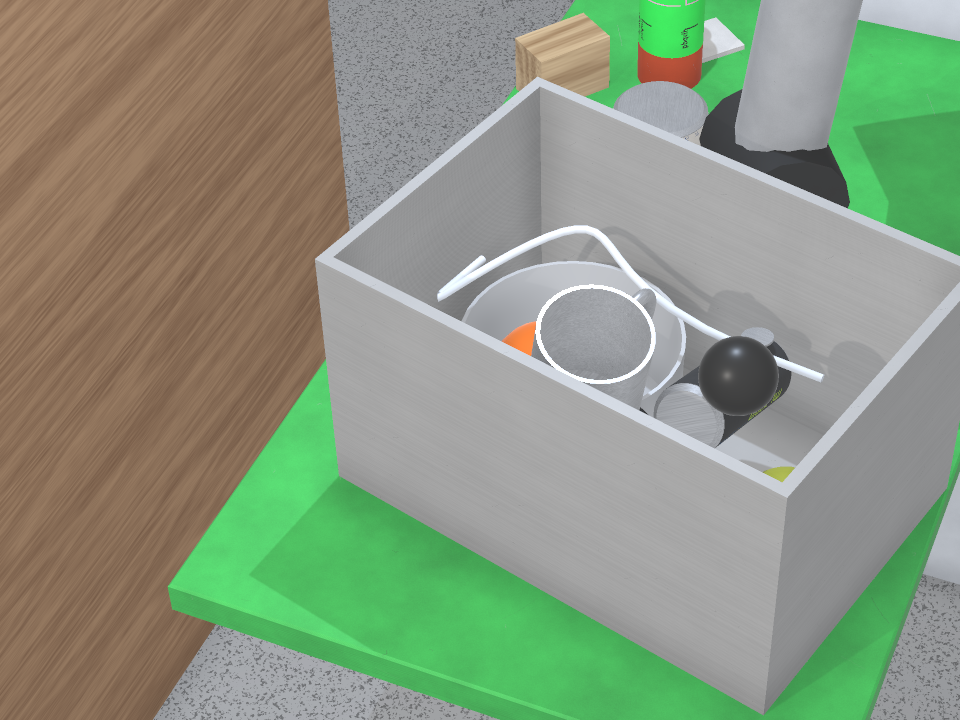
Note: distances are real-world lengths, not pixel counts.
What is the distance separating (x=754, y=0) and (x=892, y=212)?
339 mm

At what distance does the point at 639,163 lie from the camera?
155.0 cm

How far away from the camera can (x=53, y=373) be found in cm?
194.0

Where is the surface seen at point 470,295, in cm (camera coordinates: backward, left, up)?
(-161.8, 0.7, 5.0)

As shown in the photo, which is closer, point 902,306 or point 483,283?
point 902,306

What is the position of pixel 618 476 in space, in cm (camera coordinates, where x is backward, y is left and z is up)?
(-135.8, -9.1, -7.6)

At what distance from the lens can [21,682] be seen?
80.30 inches

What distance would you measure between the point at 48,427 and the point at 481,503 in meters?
0.629

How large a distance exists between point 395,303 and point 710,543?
267 mm

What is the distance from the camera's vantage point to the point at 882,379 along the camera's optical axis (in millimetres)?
1332

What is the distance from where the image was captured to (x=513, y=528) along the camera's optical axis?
1.474 metres

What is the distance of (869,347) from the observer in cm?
151.0

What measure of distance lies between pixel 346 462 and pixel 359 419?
0.060 m

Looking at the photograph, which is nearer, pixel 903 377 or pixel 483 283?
pixel 903 377

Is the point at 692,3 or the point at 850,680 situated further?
the point at 692,3

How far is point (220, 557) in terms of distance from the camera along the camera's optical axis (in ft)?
5.020

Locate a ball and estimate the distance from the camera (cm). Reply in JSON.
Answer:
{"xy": [738, 376], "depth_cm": 137.1}

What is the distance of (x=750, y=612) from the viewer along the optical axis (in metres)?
1.354
